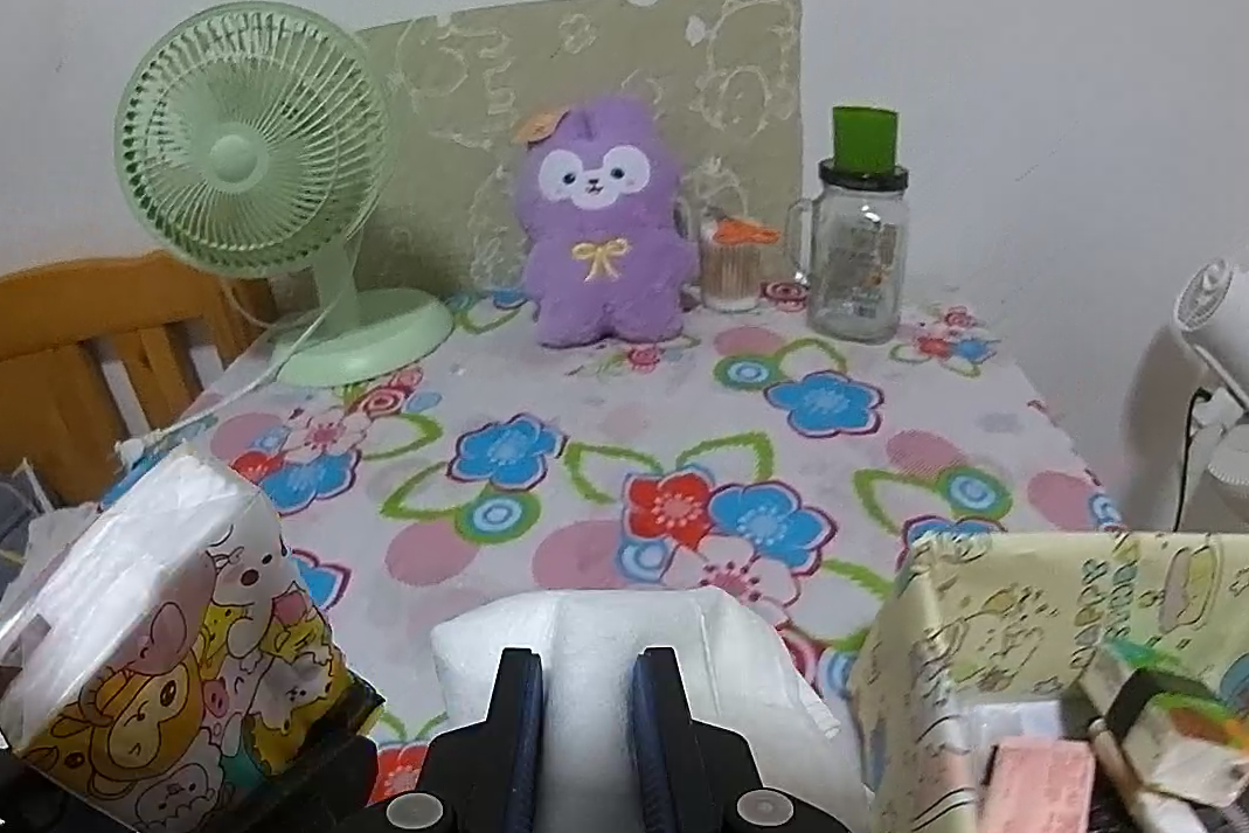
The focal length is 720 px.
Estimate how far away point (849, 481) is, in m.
0.41
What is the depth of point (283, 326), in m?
0.64
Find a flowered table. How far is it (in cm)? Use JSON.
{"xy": [685, 438], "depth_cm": 45.7}
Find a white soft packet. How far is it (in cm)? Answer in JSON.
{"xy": [591, 660], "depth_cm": 13.3}
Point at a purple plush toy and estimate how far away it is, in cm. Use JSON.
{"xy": [605, 228], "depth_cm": 54.2}
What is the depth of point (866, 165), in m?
0.47
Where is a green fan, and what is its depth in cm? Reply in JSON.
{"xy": [252, 158], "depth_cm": 41.8}
